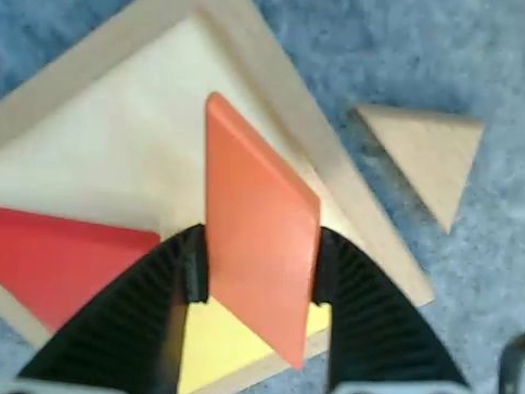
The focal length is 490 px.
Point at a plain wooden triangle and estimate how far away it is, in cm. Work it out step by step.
Position in the image: (425, 156)
Edges: (400, 170), (470, 118)
Apparent size = √((470 - 400)² + (170 - 118)²) = 87 px
Real size ≈ 2.3 cm
Depth = focal length · real size / apparent size = 490 · 2.3 / 87 = 13.0 cm
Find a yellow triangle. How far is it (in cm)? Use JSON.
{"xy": [225, 350], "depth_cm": 16.0}
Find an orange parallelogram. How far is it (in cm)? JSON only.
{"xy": [258, 226], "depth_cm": 11.0}
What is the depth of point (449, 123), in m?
0.13
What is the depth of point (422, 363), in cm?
8.2
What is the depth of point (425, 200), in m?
0.14
